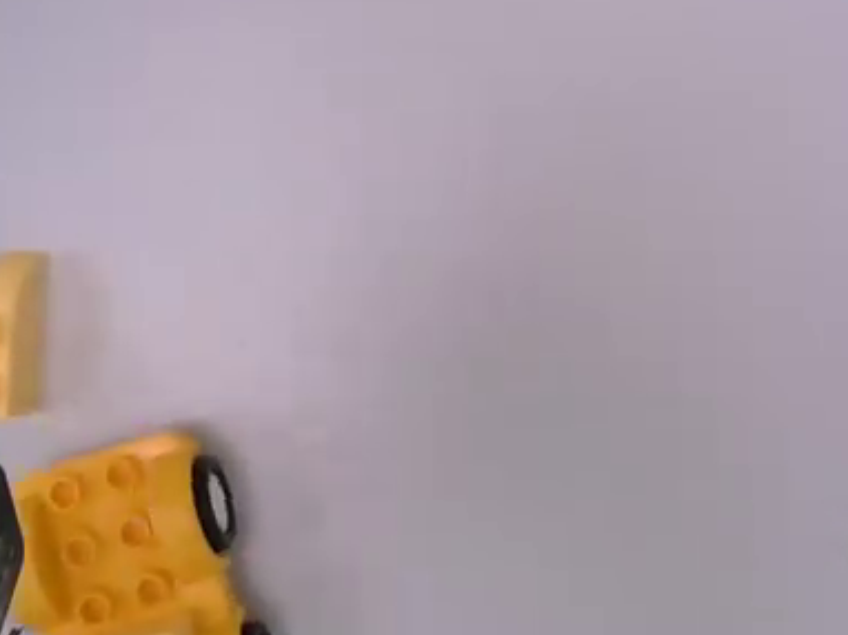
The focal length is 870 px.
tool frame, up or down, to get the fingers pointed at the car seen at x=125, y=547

Down

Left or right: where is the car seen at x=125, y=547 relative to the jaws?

Left

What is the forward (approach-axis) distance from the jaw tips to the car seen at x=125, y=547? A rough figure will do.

10 centimetres

